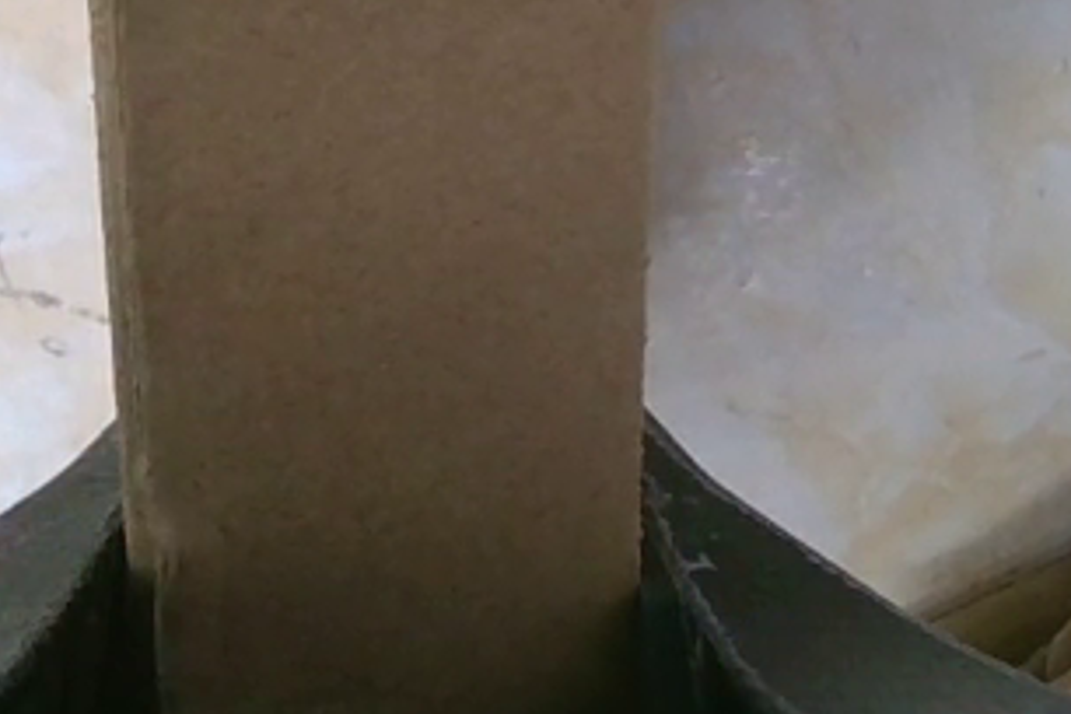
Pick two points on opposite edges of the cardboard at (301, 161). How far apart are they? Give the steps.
True span: about 2.8 cm
Edges: (106, 161), (645, 161)
Span in pixels = 645 - 106 = 539 px
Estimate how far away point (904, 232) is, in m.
0.22
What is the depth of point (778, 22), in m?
0.21
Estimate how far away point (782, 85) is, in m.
0.21
